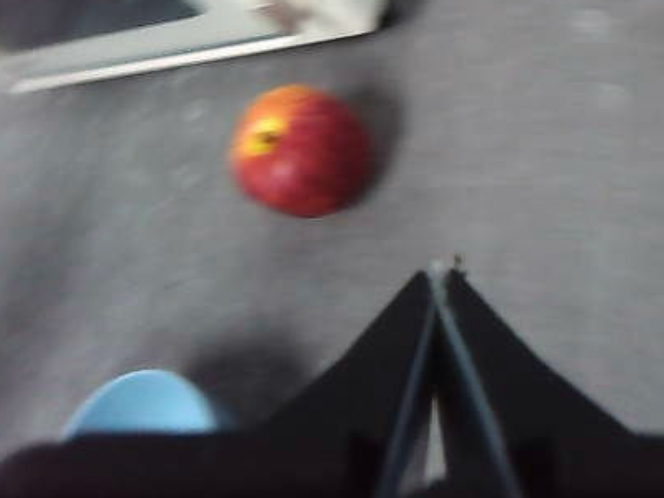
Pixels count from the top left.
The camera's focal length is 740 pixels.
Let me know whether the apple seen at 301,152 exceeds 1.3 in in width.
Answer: yes
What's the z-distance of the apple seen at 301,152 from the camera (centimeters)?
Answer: 39.0 cm
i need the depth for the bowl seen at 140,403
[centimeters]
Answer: 40.7 cm
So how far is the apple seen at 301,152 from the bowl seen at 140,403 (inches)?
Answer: 6.5 in
